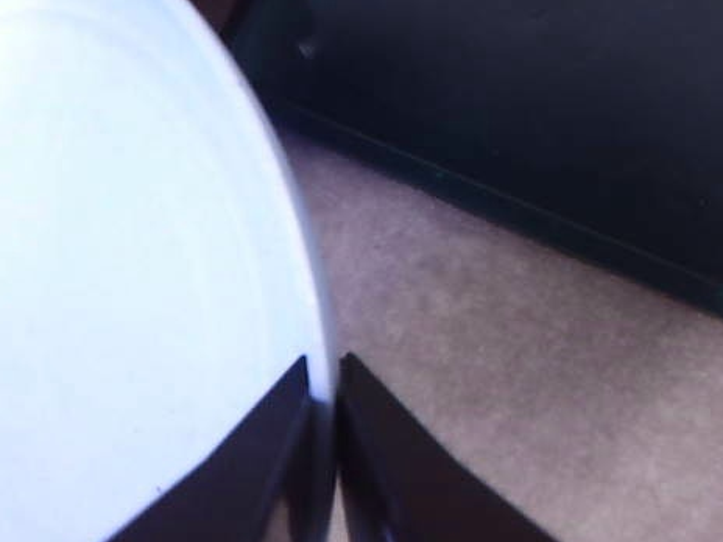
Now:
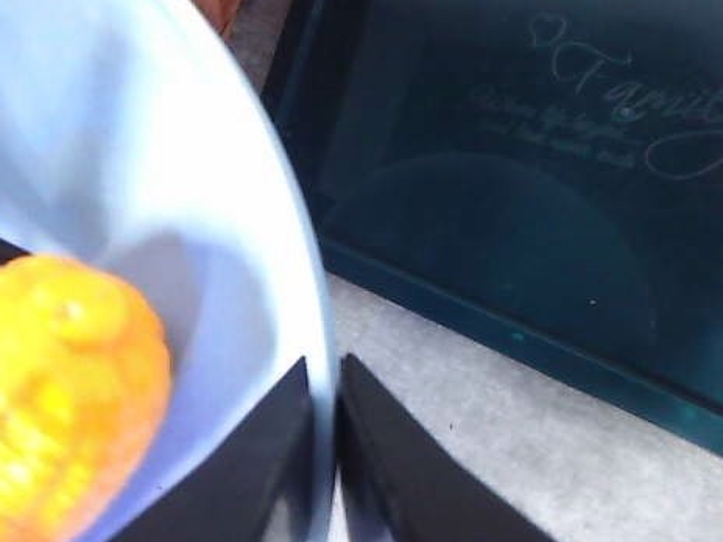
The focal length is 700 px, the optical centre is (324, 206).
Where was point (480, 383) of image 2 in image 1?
[403, 219]
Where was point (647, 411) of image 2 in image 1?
[526, 231]
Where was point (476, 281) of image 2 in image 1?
[408, 141]
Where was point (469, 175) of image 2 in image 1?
[412, 62]
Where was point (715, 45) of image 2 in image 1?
out of view
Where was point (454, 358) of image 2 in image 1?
[384, 201]
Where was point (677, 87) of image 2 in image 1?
[571, 8]
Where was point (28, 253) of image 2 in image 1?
hidden
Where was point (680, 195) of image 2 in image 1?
[565, 83]
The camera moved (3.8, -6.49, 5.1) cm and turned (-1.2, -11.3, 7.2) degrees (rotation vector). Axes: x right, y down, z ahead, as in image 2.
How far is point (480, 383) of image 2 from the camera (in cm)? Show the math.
Same point in image 1: (403, 219)
Lens distortion: small
Corrected for the turn = (403, 219) rotated by (1.2, 11.3, -7.2) degrees = (548, 185)
Shift in y = 185 - 383 = -198 px
Pixels from centre = 185 - 206 = -21 px
Depth = (focal length * move down - pixels from centre * move ahead) / shift = (700 * (-6.49) - (-21) * 5.1) / (-198) = (-4543 - (-107.1)) / (-198) = -4435.9 / (-198) = 22.4 cm
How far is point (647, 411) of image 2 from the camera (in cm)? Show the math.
Same point in image 1: (526, 231)
Lens distortion: small
Corrected for the turn = (526, 231) rotated by (1.2, 11.3, -7.2) degrees = (687, 181)
Shift in y = 181 - 411 = -230 px
Pixels from centre = 181 - 206 = -25 px
Depth = (focal length * move down - pixels from centre * move ahead) / shift = (700 * (-6.49) - (-25) * 5.1) / (-230) = (-4543 - (-127.5)) / (-230) = -4415.5 / (-230) = 19.2 cm
